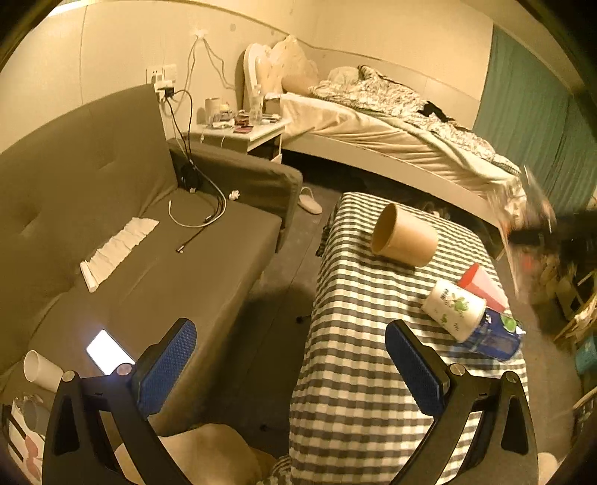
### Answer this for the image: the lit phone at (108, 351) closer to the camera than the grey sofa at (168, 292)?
Yep

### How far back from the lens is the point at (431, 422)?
17.4 centimetres

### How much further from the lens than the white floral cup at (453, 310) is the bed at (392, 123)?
86.6 centimetres

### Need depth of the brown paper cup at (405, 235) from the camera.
29.8 centimetres

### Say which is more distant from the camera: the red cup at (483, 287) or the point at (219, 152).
The point at (219, 152)

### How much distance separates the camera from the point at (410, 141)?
108.6 centimetres

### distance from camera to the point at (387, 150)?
117.8 centimetres

